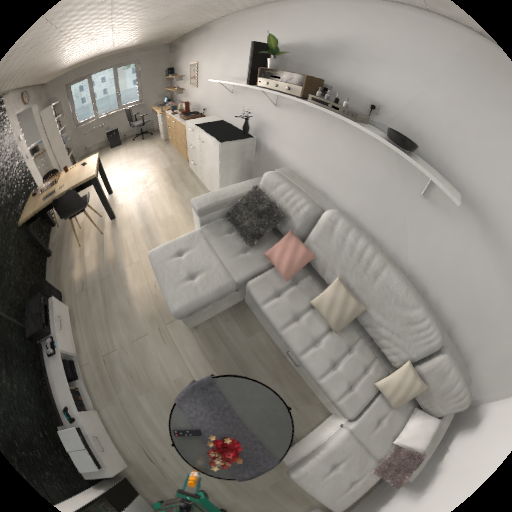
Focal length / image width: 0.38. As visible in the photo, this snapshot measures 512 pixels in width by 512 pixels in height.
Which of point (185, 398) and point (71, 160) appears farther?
point (71, 160)

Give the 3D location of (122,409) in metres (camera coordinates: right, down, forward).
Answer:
(-1.156, 1.329, 1.013)

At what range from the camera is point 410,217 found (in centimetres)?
100.9

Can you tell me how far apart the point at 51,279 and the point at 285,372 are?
3.02 metres

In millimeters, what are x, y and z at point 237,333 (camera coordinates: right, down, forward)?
(-161, 675, 1594)

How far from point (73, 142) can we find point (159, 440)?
624.6cm

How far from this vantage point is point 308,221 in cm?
137.4

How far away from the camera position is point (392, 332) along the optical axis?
3.330 feet

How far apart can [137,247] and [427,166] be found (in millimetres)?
2678

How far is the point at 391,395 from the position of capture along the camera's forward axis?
34.70 inches

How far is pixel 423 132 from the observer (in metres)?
0.66

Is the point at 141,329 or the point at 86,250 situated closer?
the point at 141,329

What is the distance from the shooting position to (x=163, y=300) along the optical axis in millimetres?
1671

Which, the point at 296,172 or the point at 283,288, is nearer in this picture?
the point at 283,288

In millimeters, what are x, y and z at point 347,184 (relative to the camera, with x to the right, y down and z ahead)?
(728, -569, 1354)

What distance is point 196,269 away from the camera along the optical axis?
140.3 cm

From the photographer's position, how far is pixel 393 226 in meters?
1.16

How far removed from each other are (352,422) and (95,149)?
692.7cm

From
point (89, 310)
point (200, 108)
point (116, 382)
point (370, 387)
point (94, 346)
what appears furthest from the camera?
point (200, 108)

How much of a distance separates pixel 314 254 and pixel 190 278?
3.079ft

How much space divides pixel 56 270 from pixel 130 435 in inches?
86.37

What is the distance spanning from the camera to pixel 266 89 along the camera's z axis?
3.886 feet

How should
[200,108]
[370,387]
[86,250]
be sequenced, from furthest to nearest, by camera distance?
1. [200,108]
2. [86,250]
3. [370,387]
